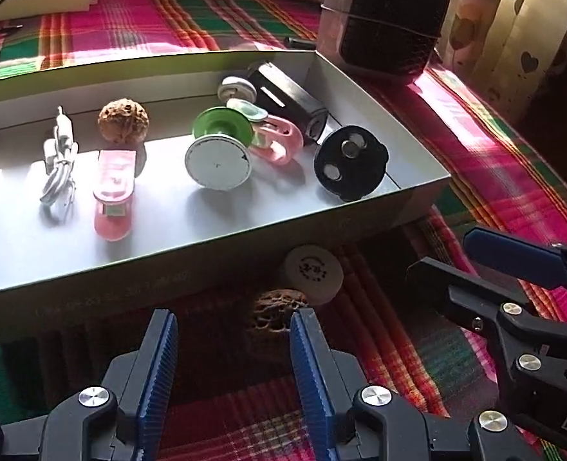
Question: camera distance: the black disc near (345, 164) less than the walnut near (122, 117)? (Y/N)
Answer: N.

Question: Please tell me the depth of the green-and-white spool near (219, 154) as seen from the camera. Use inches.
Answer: 7

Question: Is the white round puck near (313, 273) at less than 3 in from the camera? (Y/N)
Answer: N.

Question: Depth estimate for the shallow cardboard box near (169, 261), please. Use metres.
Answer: 0.14

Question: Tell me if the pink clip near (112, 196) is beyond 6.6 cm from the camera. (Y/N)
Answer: Y.

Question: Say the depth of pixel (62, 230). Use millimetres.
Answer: 163

